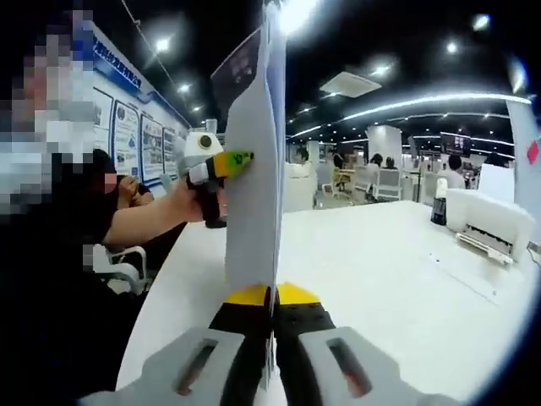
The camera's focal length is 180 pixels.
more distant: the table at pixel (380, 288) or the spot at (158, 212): The spot at (158, 212).
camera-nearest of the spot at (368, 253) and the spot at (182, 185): The spot at (182, 185).
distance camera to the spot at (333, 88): 108.1 in.
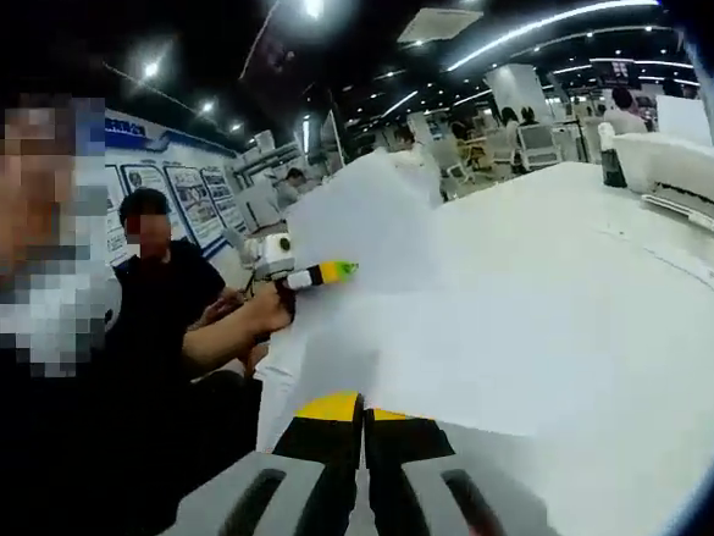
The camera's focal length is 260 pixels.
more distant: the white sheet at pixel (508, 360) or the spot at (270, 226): The spot at (270, 226).
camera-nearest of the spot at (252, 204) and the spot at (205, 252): The spot at (205, 252).
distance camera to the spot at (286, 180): 143.2 in.
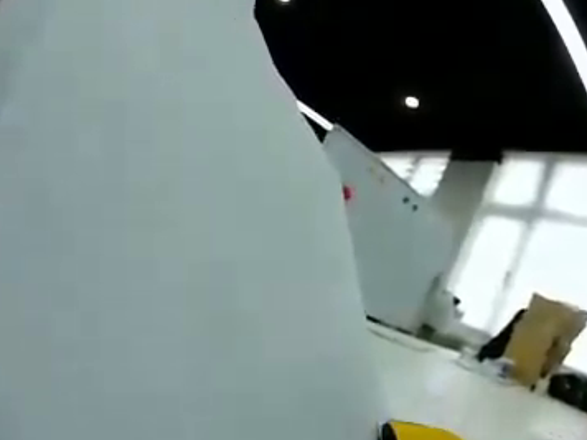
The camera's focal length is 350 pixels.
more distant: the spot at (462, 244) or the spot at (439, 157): The spot at (439, 157).
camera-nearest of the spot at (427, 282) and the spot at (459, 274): The spot at (427, 282).
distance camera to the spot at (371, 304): 57.2 in.
